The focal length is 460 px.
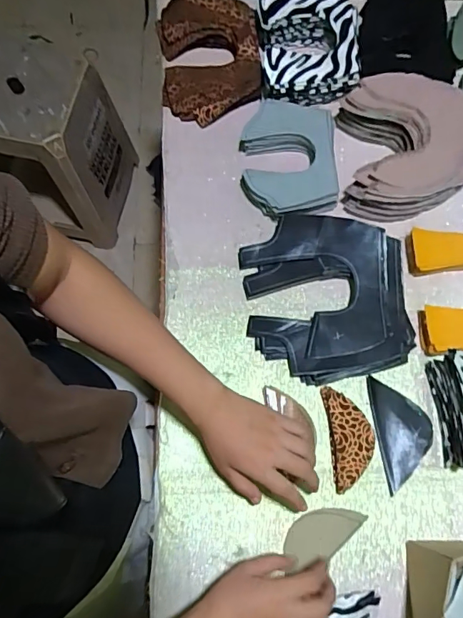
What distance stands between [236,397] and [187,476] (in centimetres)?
12.3

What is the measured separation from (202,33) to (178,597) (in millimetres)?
718

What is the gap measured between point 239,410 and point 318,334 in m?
0.147

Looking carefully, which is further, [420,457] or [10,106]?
[10,106]

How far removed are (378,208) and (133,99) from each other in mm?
1241

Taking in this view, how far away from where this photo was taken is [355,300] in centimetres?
54.8

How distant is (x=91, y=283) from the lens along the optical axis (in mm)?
407

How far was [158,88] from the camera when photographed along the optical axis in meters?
1.579

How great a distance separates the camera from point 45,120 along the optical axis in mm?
1059

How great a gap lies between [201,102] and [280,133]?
12.0 cm

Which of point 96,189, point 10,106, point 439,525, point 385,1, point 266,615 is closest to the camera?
point 266,615

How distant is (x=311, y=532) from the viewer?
48.3 cm

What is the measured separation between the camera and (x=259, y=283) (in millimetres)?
578

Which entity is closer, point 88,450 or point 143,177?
point 88,450

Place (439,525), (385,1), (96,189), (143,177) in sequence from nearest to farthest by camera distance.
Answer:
1. (439,525)
2. (385,1)
3. (96,189)
4. (143,177)

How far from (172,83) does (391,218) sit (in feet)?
1.144

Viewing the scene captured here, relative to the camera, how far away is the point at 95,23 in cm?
167.4

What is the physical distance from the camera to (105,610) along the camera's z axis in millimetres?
496

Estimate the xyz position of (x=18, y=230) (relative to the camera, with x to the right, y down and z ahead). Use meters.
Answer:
(-0.145, -0.052, 0.328)

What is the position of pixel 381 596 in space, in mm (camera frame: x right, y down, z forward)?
(160, 306, 456)

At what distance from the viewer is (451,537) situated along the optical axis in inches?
18.82

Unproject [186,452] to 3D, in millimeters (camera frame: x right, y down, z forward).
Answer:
(-51, 166, 516)

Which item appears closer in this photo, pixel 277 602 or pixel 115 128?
pixel 277 602
